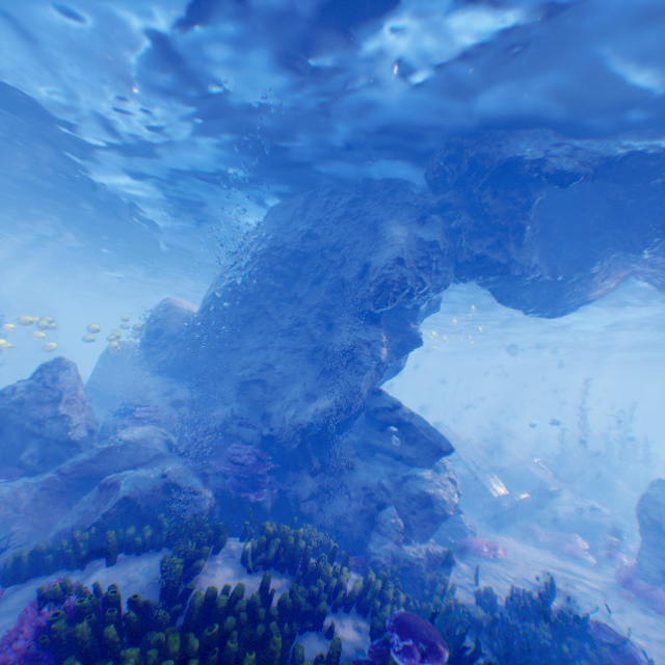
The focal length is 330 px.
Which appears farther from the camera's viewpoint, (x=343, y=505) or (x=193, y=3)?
(x=343, y=505)

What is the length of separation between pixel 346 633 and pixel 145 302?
4460 centimetres

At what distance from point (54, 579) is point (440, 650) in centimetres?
659

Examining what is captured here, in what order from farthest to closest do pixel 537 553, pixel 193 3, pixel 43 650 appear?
pixel 537 553
pixel 193 3
pixel 43 650

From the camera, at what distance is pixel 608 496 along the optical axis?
23.2 meters

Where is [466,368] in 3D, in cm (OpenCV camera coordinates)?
(2851, 765, 7100)

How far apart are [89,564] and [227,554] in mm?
2518

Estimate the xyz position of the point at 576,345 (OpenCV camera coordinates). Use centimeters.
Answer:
(2519, 134, 3438)

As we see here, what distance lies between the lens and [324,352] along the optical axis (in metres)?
12.2

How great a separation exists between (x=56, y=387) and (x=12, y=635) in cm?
777

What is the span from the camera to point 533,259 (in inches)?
434

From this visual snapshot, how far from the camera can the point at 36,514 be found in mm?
8625

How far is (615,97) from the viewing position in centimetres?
762

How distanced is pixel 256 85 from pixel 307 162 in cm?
300

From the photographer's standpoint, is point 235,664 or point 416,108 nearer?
point 235,664

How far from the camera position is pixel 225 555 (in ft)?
22.8

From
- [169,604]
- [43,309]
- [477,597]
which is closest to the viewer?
[169,604]

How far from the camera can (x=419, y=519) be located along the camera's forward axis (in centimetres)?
1032

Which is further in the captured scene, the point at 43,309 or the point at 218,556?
the point at 43,309

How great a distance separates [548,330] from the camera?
29.9 m

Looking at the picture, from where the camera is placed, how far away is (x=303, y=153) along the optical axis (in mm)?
10852

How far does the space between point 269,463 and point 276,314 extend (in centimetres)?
564

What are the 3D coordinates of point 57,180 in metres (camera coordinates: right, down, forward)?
(-12.09, -6.70, 14.63)
